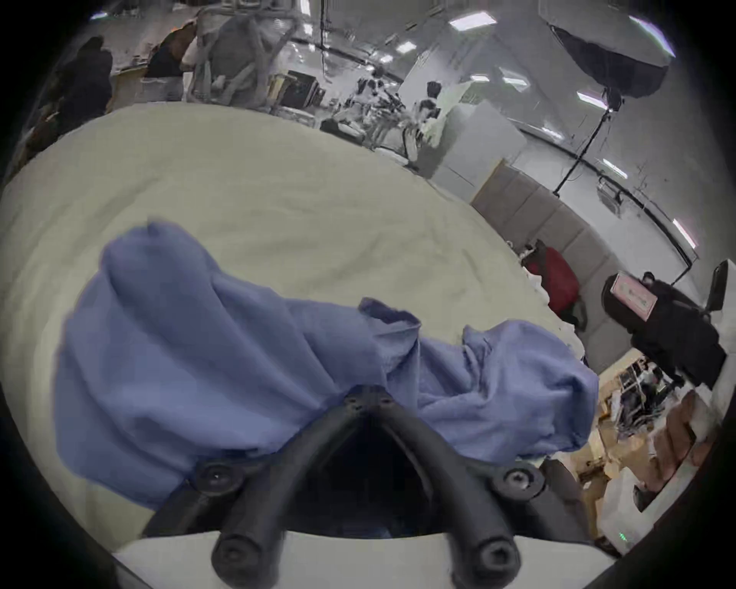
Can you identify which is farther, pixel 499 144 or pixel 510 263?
pixel 499 144

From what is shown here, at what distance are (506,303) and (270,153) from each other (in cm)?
54.2

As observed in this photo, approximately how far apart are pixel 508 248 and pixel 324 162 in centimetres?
83.1

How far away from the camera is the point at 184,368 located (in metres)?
0.079

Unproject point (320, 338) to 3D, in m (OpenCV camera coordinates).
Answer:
(-0.024, 0.022, 0.107)

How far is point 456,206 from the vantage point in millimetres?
834

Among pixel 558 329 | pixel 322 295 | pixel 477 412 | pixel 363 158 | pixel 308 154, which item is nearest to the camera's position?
pixel 477 412

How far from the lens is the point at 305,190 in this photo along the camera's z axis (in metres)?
0.284

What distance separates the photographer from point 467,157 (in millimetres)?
2524

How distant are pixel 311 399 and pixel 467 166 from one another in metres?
3.500

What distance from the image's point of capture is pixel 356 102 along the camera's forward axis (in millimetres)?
2505

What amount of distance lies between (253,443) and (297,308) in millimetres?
73

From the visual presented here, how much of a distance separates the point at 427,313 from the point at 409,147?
10.157 ft

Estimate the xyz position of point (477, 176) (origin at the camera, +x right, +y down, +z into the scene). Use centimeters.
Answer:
(164.3, -179.3, 271.4)

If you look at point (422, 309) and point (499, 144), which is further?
point (499, 144)

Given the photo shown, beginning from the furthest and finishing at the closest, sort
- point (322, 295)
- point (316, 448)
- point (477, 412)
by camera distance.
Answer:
point (322, 295)
point (477, 412)
point (316, 448)

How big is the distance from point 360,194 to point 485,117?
320.2 centimetres

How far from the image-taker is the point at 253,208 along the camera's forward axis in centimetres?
20.3

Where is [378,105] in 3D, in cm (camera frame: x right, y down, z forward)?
(15.2, -292.3, 252.8)

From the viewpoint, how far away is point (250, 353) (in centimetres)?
9.4

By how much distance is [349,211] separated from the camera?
0.978ft

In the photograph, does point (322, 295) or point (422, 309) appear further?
point (422, 309)

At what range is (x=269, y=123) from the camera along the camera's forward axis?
1.744 ft
